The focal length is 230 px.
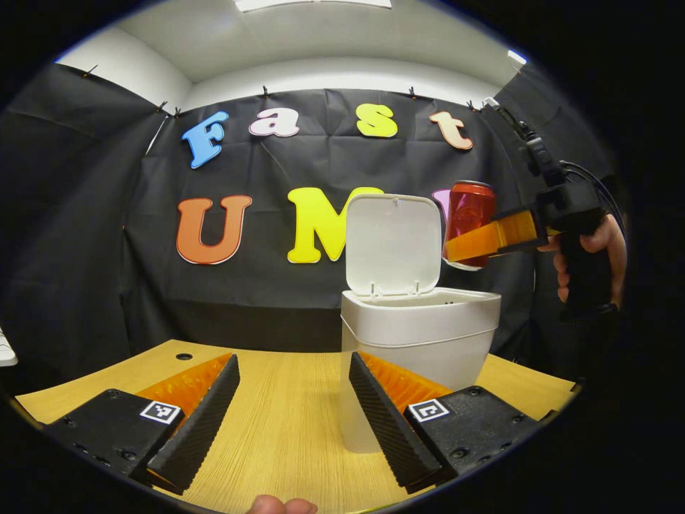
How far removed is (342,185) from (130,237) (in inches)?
32.19

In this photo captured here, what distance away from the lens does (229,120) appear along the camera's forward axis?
2.403ft

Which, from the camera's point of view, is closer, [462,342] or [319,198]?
[462,342]

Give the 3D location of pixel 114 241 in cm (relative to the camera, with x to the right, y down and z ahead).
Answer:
(-80.1, -7.3, 50.3)

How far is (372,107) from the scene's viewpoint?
0.827m

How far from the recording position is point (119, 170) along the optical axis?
1.619 ft

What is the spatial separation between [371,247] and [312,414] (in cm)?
37.4

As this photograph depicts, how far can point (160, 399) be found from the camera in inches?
2.26

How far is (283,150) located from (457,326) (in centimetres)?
83.3

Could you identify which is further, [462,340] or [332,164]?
[332,164]

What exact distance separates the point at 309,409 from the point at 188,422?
0.403 meters

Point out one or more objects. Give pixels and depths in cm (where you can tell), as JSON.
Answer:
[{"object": "red aluminium pop can", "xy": [469, 215]}, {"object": "white plastic desktop garbage bin", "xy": [421, 335], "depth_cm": 20.1}, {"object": "light wooden table", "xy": [271, 442]}]

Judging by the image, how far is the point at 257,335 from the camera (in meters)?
0.634

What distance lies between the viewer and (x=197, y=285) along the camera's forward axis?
622 millimetres

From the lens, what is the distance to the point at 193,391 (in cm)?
7.4

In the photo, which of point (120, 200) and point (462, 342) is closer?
point (462, 342)

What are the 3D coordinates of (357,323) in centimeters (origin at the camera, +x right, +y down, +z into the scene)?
(1.8, 7.9, 23.3)

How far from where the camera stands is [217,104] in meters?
0.729
